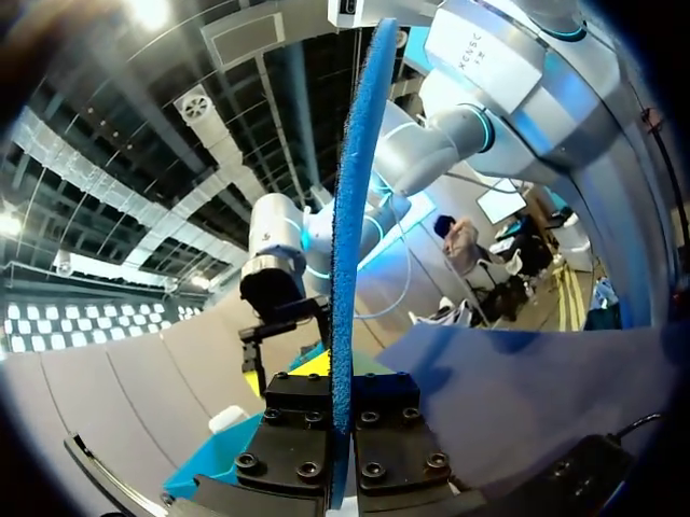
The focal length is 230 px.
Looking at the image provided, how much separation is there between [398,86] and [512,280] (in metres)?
7.593

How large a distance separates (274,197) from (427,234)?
6.236 ft

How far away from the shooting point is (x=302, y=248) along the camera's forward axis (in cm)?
37.1

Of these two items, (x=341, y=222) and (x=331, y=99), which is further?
(x=331, y=99)

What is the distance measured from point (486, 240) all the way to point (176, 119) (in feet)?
20.316

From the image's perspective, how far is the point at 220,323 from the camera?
2498mm

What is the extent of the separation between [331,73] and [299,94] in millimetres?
1164

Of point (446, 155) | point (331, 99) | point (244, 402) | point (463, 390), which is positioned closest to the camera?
point (446, 155)

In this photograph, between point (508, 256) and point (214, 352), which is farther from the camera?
point (214, 352)

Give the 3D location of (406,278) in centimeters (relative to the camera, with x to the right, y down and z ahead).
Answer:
(61.8, 14.0, 215.2)

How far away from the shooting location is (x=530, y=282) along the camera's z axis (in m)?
1.630

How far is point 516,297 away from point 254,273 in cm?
219.1

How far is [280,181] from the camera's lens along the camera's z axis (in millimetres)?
6971

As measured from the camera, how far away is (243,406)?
6.696ft

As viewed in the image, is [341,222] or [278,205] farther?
[278,205]

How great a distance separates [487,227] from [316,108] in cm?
552.3

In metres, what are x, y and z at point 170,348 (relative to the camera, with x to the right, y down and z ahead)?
(-1.833, 0.899, 1.794)

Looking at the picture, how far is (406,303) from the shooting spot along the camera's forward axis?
2.140 m

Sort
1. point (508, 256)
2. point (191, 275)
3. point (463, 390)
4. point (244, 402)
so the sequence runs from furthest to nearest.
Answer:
point (191, 275)
point (244, 402)
point (508, 256)
point (463, 390)

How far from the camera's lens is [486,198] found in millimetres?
2105

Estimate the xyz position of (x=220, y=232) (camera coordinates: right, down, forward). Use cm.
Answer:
(-398.2, -103.8, 660.9)

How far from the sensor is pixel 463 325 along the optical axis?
4.514 ft

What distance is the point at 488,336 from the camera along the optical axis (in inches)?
18.41
